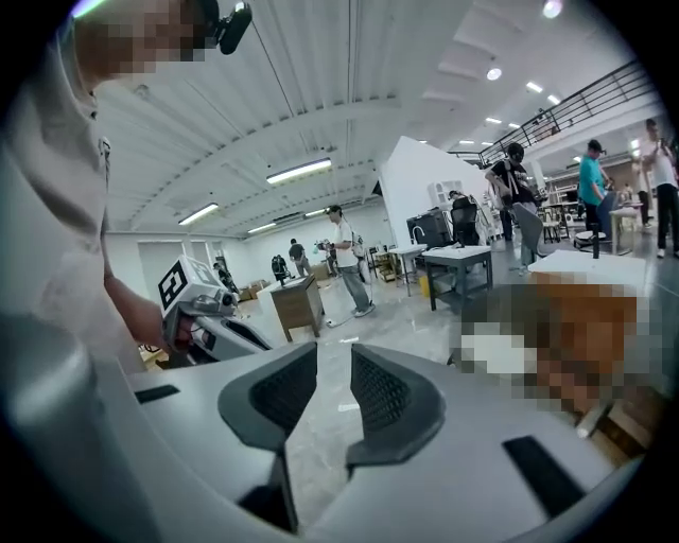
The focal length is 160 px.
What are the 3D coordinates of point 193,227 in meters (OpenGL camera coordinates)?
(-4.397, 1.215, -3.810)

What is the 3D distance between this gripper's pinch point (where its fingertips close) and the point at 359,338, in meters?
1.90

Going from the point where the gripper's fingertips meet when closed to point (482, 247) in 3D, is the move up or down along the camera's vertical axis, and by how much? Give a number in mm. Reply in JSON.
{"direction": "up", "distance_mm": 251}

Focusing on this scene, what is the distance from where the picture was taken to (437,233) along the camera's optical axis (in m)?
2.62

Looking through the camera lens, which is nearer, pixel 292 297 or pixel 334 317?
pixel 292 297

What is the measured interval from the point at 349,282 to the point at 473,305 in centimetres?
179.1

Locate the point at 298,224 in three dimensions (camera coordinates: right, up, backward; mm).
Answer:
(-1381, 1500, -5373)

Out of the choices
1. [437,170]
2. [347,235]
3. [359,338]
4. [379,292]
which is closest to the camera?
[359,338]

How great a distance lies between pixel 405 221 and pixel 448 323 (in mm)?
2545

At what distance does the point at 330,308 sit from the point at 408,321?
160.4 centimetres

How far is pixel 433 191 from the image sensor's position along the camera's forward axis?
12.197ft

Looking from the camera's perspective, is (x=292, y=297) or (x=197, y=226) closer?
(x=292, y=297)

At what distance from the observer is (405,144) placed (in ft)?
12.06

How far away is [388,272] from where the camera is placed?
403.9 centimetres

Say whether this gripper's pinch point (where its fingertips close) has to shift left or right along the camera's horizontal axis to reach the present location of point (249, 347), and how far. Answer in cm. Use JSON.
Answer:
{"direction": "left", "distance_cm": 9.1}

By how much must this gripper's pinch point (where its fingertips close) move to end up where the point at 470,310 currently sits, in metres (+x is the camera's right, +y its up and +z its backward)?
(0.805, -0.206, -0.684)

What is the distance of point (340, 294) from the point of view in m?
3.85

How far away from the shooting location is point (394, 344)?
1529 millimetres

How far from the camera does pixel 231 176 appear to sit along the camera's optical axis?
2466 millimetres

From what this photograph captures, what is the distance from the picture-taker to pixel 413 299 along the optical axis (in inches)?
95.55

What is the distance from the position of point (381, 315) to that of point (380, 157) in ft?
10.34

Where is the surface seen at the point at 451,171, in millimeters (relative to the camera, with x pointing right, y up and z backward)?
(3308, 2820, -3700)

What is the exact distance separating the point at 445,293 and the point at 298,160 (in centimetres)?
336.8

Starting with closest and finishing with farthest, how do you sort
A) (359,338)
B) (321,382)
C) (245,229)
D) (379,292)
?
1. (321,382)
2. (359,338)
3. (379,292)
4. (245,229)

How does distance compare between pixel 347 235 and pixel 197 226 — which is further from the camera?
pixel 197 226

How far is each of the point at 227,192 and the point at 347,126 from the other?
2.85m

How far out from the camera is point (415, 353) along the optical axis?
1292 mm
